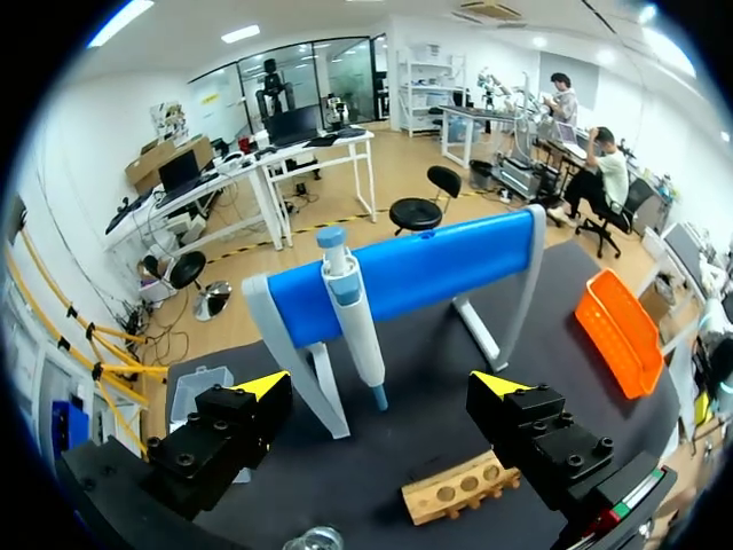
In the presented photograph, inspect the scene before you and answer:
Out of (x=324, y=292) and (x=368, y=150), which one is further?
(x=368, y=150)

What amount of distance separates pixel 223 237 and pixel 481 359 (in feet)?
8.134

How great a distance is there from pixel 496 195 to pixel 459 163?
824 mm

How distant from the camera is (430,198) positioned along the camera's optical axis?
2182 millimetres

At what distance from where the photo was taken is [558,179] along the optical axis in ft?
6.354

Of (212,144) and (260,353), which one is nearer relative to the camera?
(260,353)

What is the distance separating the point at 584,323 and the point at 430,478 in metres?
0.447

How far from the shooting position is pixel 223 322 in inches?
54.94

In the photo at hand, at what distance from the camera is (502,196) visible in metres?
2.164

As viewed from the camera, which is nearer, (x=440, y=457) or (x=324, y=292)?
(x=324, y=292)

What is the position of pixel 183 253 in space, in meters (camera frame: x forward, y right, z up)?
(1.713, -1.813, 0.310)

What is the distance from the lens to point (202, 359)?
0.403 meters

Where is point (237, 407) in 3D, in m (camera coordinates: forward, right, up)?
(0.062, -0.046, -0.039)

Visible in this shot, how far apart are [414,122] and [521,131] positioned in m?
2.226

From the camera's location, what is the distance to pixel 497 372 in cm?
36.9

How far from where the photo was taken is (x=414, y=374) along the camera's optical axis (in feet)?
1.258

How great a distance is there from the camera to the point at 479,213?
2.005 m

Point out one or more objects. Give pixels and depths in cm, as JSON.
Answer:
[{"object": "pipette", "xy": [354, 315], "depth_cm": 16.1}]
